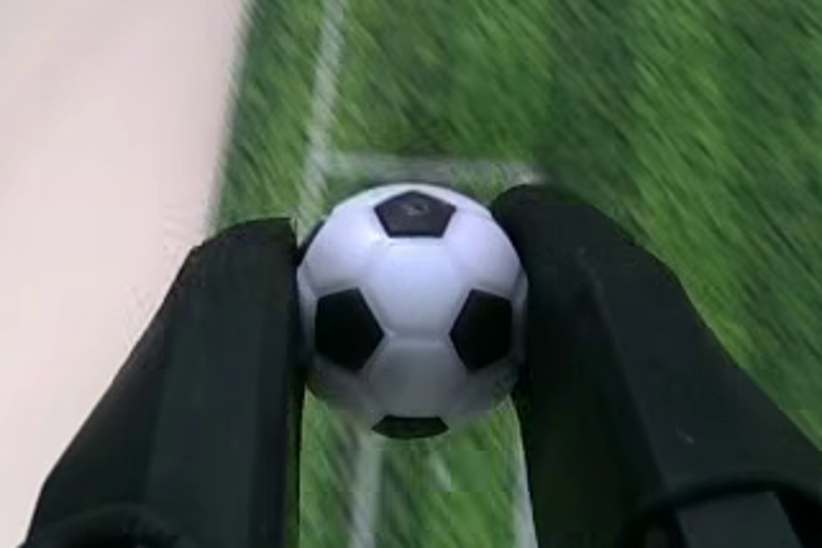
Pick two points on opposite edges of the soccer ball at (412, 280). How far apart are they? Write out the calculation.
Real size: about 2.2 cm
Edge pixels: (412, 185), (412, 436)
Size in pixels = 436 - 185 = 251 px
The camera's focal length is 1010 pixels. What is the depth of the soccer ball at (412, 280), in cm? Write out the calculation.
Depth = focal length * real size / size in pixels = 1010 * 2.2 / 251 = 8.9 cm
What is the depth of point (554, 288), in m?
0.08
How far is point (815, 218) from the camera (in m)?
0.13
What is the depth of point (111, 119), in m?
0.14
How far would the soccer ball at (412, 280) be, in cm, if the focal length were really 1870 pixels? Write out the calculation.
Depth = focal length * real size / size in pixels = 1870 * 2.2 / 251 = 16.4 cm
